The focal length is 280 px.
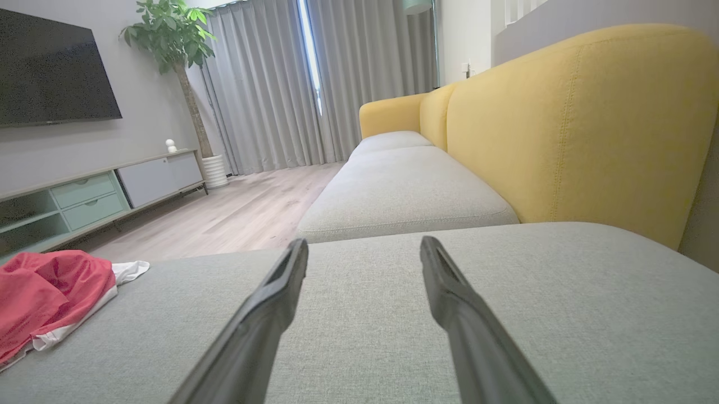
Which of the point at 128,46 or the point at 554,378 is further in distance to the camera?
the point at 128,46

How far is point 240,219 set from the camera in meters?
2.022

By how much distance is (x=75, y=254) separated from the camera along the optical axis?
0.409m

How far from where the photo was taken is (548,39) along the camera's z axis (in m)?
1.027

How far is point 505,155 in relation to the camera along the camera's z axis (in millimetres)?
737

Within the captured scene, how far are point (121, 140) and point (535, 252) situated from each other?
323.9cm

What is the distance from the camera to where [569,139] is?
1.697ft

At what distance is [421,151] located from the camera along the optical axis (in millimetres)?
1393

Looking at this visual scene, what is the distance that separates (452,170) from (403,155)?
405 mm

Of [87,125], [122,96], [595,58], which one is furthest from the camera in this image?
[122,96]

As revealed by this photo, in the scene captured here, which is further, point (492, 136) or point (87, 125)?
point (87, 125)

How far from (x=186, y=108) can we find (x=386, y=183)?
3457 millimetres

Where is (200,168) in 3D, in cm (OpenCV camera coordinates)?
(-169.9, -59.4, 292.2)

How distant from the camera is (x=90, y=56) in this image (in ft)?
6.897

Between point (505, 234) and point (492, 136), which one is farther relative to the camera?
point (492, 136)

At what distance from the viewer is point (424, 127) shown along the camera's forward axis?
2.352 m

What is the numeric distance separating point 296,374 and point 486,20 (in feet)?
6.714

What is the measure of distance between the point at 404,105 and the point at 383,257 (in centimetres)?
257.7

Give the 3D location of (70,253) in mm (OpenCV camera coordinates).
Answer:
(-448, 45, 410)

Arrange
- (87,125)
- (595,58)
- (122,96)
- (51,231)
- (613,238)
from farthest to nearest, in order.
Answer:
(122,96) > (87,125) > (51,231) > (595,58) > (613,238)

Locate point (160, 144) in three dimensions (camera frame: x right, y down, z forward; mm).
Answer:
(-2080, -833, 2834)

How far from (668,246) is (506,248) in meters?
0.481

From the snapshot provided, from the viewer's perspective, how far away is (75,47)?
198.7cm
